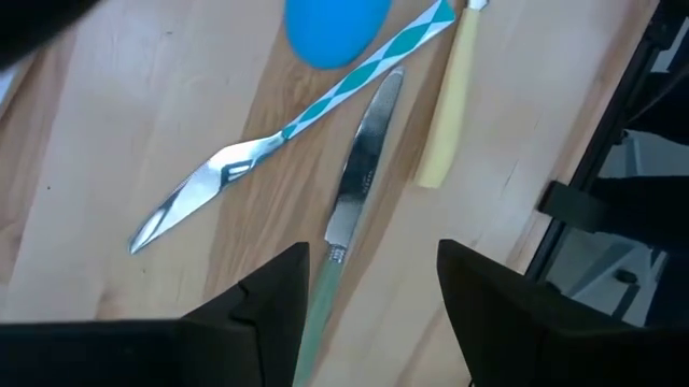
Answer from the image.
> How much farther forward along the tool axis is the green-handled knife near (350, 204) than the fingertips? A rough figure will do.
115mm.
> Where does the green-handled knife near (350, 204) sit laterally compared with the fingertips? A rough figure will do.
8mm left.
